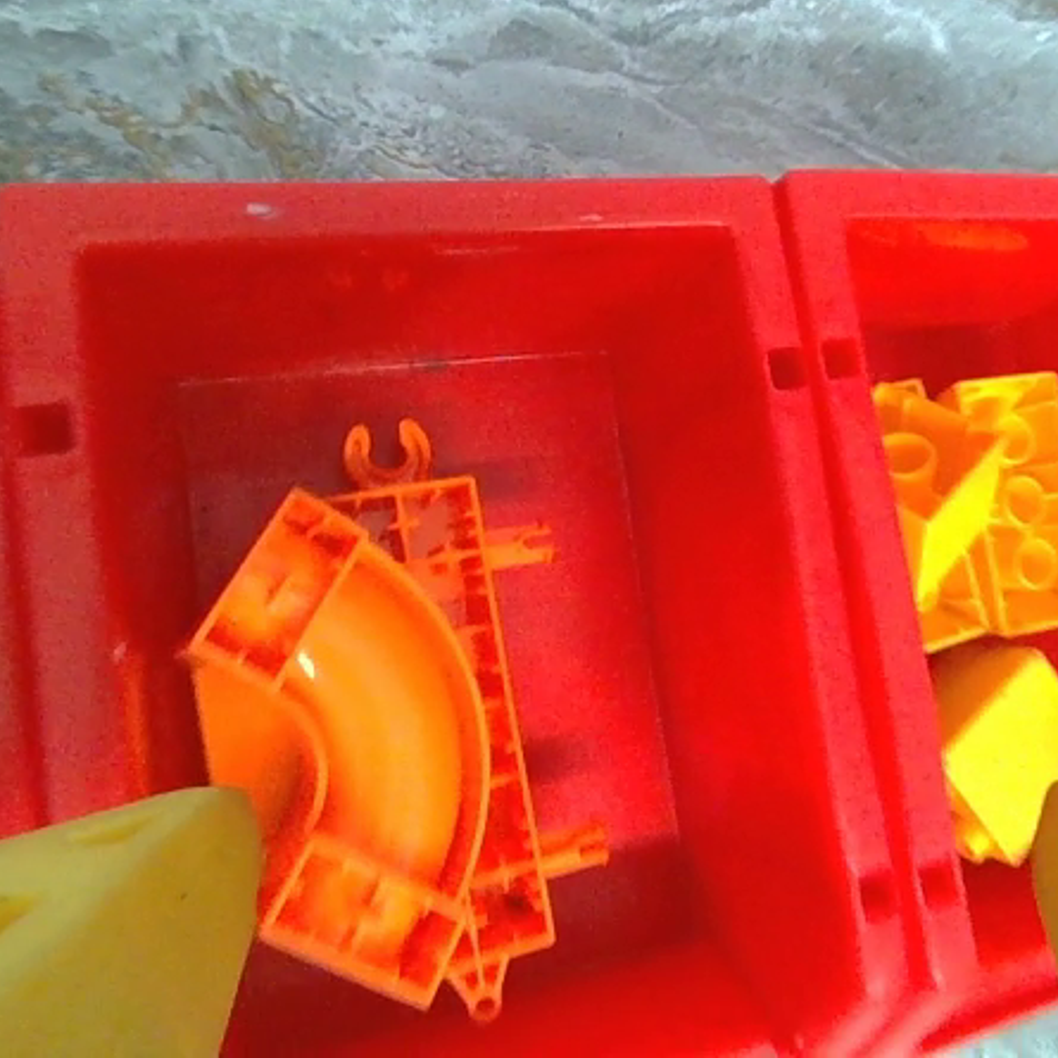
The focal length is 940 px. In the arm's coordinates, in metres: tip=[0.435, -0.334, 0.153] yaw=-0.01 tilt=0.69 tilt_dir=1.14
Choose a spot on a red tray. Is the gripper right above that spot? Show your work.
Red tray: at (383, 208)
Spot straight below the gripper: (492, 754)
Error right in the image ≈ -0.027 m
Error up in the image ≈ 0.085 m
Image right, in the arm's axes = (cos(yaw), sin(yaw)) = (cos(-0.01), sin(-0.01)) = (1.000, -0.010)
Image up, in the arm's axes = (-sin(yaw), cos(yaw)) = (0.010, 1.000)
Move = error right × image right + error up × image up = -0.027 × (1.000, -0.010) + 0.085 × (0.010, 1.000) = (-0.026, 0.085) m
Target = tip + move = (0.435, -0.334) + (-0.026, 0.085) = (0.409, -0.249) m
Distance to move = √((-0.026)² + 0.085²) = 0.089 m
Lined up (within 0.02 m)? 0.089 ≥ 0.02, so no
